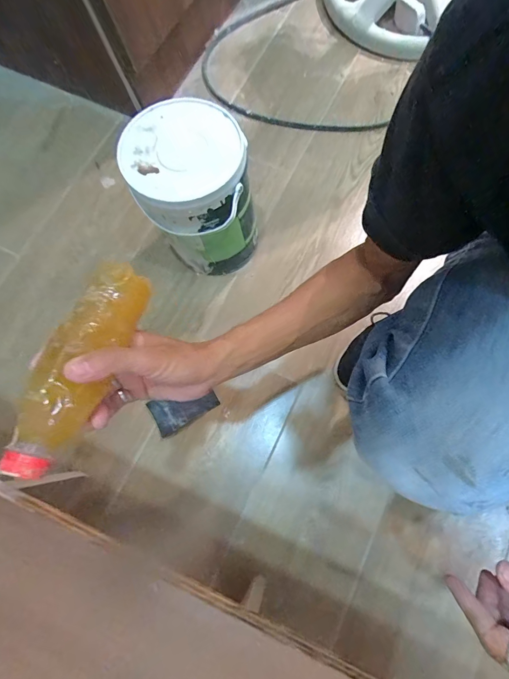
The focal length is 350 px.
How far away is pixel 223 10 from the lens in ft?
3.108

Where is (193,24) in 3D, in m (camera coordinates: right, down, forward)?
(-0.126, -0.726, 0.866)

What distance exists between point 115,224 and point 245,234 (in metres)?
0.322

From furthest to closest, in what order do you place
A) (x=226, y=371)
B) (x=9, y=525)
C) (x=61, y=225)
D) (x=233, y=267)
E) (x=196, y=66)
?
(x=196, y=66), (x=61, y=225), (x=233, y=267), (x=226, y=371), (x=9, y=525)

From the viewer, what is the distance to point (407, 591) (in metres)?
0.495

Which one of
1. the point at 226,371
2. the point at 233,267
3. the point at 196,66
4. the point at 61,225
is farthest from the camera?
the point at 196,66

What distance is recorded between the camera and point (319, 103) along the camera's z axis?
79.4cm

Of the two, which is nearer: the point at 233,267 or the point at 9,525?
the point at 9,525

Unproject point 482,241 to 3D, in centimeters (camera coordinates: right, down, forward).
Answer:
(21.7, -9.1, 30.2)

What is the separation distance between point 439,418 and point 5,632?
0.321 metres

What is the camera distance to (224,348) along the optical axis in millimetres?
351

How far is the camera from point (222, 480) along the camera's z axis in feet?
1.877

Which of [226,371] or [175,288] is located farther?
[175,288]

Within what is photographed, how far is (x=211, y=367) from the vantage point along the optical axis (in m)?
0.342

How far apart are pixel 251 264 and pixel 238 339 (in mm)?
350

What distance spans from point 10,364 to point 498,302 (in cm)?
76.3

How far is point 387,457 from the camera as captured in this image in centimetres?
21.1

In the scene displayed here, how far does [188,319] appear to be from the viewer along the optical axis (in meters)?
0.652

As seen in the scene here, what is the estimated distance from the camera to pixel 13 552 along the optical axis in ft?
0.863

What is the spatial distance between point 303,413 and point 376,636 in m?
0.344

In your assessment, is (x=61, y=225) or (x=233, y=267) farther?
(x=61, y=225)

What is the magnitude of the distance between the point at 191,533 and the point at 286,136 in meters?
0.785

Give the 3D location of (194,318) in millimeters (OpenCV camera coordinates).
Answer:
(-99, -35, 655)
